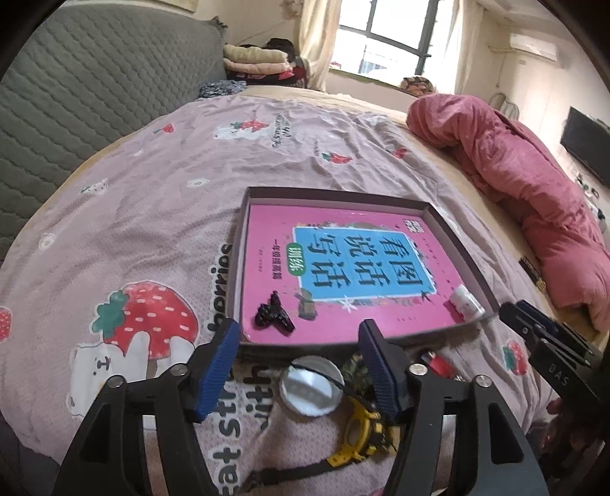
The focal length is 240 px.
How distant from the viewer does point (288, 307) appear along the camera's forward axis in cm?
22.0

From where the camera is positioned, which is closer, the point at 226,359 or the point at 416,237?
the point at 226,359

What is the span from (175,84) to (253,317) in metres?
1.130

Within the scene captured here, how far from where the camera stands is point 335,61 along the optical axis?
7.842 ft

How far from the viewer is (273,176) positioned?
0.400 m

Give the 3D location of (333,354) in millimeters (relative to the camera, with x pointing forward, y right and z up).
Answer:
(181, 26, -76)

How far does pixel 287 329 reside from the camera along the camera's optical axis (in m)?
0.201

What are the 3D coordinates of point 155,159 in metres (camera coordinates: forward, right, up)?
(0.389, -0.304, 0.213)

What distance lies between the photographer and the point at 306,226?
309 mm

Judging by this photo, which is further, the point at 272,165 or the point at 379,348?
the point at 272,165

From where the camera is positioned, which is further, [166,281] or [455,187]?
[455,187]

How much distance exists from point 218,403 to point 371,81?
3.166 m

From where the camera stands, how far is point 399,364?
0.254 feet

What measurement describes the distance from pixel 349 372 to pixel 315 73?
2.652 metres

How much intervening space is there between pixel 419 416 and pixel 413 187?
522 millimetres

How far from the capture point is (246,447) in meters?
0.134

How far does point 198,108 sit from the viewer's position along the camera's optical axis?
2.067ft
